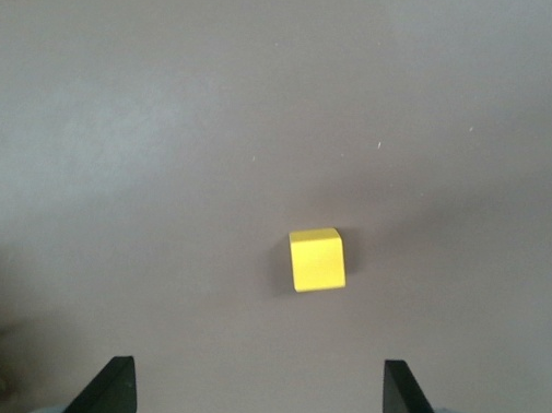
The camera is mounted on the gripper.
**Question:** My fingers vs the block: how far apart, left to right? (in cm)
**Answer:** 3.7 centimeters right

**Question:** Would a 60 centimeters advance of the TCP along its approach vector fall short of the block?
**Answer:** no

